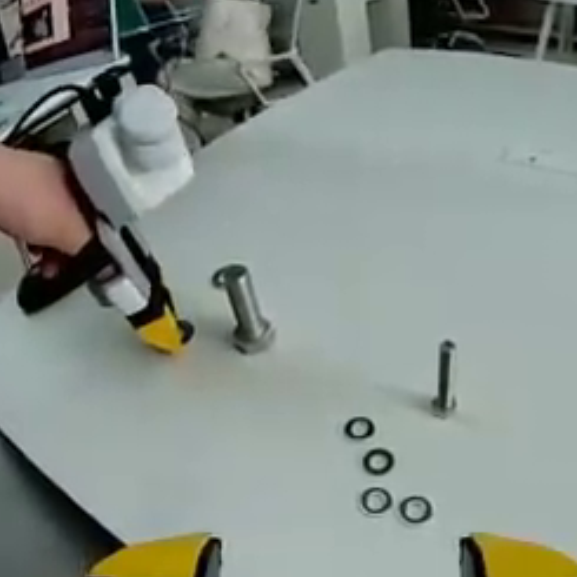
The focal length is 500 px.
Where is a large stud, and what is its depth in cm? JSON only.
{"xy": [241, 309], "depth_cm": 36.9}
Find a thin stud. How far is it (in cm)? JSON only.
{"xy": [443, 377], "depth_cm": 29.8}
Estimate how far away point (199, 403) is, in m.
0.357
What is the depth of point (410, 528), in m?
0.263
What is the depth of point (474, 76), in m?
0.867
